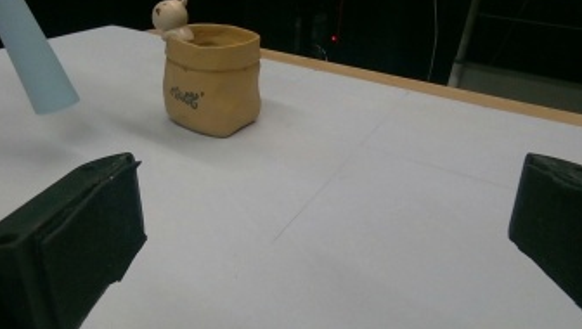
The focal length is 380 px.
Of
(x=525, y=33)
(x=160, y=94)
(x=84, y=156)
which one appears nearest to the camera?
(x=84, y=156)

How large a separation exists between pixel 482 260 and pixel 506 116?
9.01 inches

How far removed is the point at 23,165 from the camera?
272 mm

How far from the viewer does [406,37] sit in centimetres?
161.6

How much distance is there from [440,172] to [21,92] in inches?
16.05

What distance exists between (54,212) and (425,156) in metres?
0.288

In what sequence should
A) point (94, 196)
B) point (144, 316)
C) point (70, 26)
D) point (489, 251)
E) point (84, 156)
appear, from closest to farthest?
point (94, 196) < point (144, 316) < point (489, 251) < point (84, 156) < point (70, 26)

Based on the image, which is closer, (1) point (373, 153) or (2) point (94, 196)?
(2) point (94, 196)

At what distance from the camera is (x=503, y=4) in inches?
56.25

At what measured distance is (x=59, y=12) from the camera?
3.702ft

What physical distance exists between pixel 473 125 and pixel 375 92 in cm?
11.0

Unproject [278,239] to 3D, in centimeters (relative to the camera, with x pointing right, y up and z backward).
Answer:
(-0.7, -4.4, -22.0)

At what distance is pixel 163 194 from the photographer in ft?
0.823

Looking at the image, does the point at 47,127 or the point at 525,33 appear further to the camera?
the point at 525,33

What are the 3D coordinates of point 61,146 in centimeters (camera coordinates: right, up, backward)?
(-18.1, 1.4, -29.7)

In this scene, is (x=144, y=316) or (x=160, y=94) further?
(x=160, y=94)

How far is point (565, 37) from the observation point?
4.571ft

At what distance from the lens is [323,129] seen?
341 millimetres

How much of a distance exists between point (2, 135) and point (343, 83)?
334mm

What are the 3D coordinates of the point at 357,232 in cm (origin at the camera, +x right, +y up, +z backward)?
(4.0, -4.1, -22.8)

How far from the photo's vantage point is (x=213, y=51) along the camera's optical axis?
0.915 ft

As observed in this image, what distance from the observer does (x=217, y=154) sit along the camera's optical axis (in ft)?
0.969

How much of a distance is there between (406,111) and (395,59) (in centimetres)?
140.2
